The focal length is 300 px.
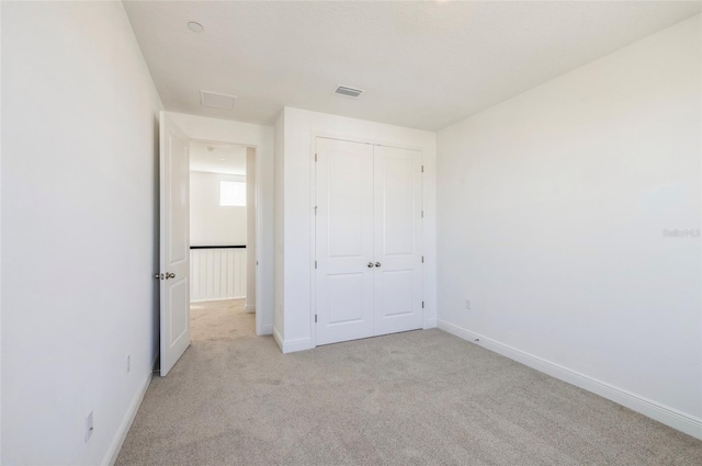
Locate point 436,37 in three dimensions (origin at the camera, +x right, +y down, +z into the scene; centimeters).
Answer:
(59, -135, 211)

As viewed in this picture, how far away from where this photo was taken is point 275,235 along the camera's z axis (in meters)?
3.72

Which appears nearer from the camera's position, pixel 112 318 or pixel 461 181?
pixel 112 318

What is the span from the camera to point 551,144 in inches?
107

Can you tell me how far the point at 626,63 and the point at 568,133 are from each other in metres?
0.56

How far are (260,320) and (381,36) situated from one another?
3.28m

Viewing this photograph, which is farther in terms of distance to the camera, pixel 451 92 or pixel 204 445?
pixel 451 92

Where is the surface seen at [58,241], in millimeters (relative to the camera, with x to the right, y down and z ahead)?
(-1093, 33, 1139)

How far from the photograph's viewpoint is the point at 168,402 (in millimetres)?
2264

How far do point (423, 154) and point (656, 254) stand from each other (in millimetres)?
2566

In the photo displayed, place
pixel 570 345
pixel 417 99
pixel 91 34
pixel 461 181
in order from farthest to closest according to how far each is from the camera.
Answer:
pixel 461 181
pixel 417 99
pixel 570 345
pixel 91 34

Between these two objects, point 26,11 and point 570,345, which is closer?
point 26,11

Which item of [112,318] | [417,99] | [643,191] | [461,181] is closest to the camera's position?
[112,318]

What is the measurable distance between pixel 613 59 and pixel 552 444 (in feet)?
8.92

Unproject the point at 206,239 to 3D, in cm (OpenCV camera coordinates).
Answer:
(-301, 14, 635)

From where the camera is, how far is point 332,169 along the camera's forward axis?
3.49 m

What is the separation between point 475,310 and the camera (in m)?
3.51

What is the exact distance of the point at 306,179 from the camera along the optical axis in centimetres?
335

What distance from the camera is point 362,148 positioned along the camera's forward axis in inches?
144

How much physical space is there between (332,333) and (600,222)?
2.73 meters

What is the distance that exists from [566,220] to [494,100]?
141cm

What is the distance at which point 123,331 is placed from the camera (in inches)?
75.6

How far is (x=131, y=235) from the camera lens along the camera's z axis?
82.5 inches
